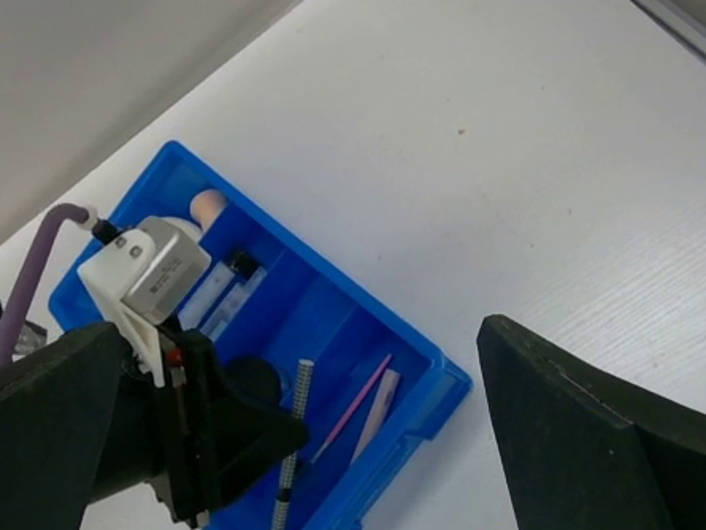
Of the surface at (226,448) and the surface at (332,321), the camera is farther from the surface at (332,321).
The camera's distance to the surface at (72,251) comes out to 0.698 meters.
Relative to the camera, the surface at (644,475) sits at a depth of 0.074 meters.
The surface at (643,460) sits 0.074 meters from the camera.
